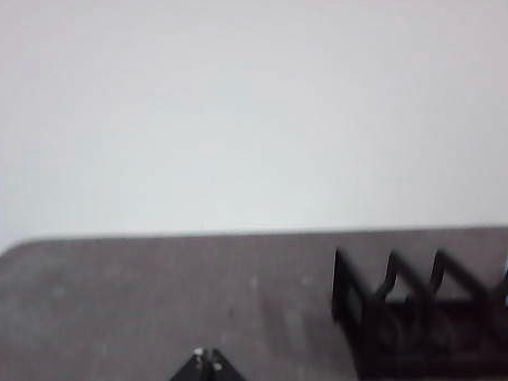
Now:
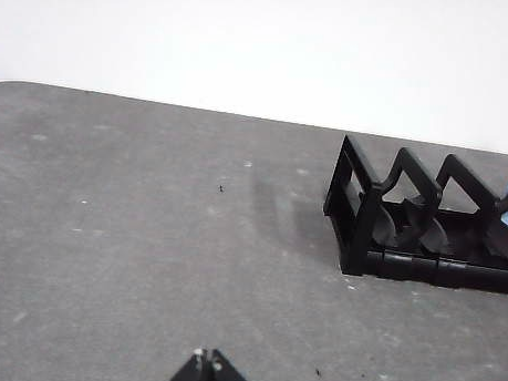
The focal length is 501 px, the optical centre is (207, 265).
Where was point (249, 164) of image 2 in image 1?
[255, 282]
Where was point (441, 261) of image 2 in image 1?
[452, 356]
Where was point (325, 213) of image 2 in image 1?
[334, 320]
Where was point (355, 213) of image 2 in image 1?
[359, 321]
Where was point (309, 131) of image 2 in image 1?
[307, 238]
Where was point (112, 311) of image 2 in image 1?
out of view
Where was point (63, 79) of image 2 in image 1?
[76, 230]
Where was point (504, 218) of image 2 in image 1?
out of view
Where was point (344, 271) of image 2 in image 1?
out of view
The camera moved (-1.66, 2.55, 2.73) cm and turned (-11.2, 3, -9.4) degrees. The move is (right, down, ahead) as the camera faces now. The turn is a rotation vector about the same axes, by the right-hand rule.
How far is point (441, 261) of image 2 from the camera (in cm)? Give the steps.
In image 1: (452, 356)
Lens distortion: small
With the camera's turn undone = (452, 356) rotated by (11.2, -3, 9.4) degrees = (406, 291)
Disparity in x = 406 − 441 = -35 px
Pixels from centre = 406 − 207 = 199 px
Depth = (focal length × move right − pixels from centre × move ahead) / disparity = (501 × (-1.66) − 199 × 2.73) / (-35) = (-831.66 − 543.27) / (-35) = -1374.93 / (-35) = 39.3 cm
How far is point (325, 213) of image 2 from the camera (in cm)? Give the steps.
In image 1: (334, 320)
Lens distortion: small
With the camera's turn undone = (334, 320) rotated by (11.2, -3, 9.4) degrees = (303, 240)
Disparity in y = 240 − 213 = 27 px
Pixels from centre = 240 − 265 = -25 px
Depth = (focal length × move down − pixels from centre × move ahead) / disparity = (501 × 2.55 − (-25) × 2.73) / 27 = (1277.55 − (-68.25)) / 27 = 1345.8 / 27 = 49.8 cm
